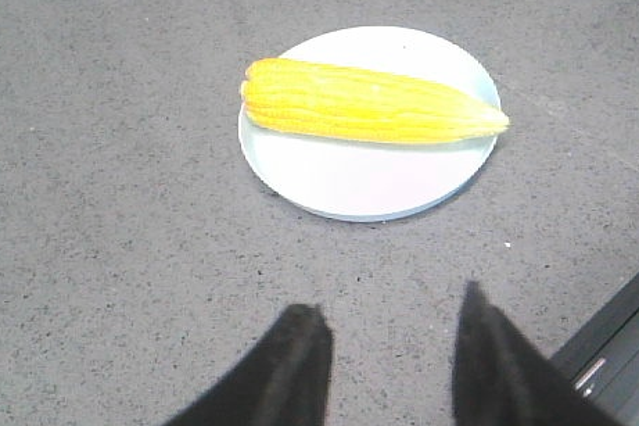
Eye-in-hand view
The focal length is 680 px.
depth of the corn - 45.1 cm
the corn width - 4.5 cm
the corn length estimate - 18.0 cm
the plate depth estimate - 45.8 cm
